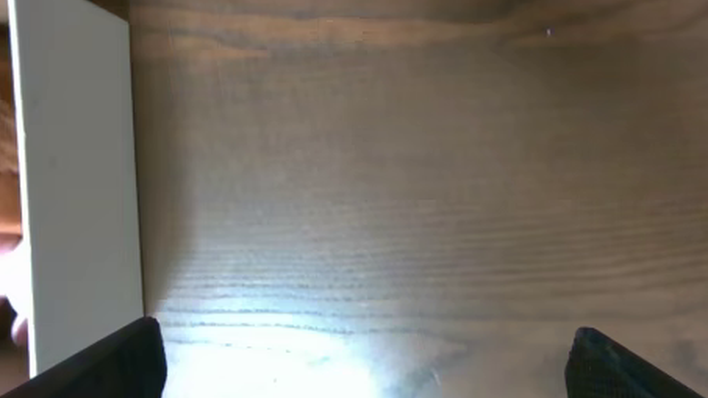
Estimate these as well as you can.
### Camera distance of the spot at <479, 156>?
29.1 centimeters

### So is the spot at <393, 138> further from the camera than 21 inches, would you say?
No

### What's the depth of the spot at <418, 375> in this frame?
30.5 centimeters

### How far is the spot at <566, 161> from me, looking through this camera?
29.0 centimeters

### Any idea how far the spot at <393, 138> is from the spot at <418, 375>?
14.2 centimeters

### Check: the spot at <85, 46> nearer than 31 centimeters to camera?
Yes

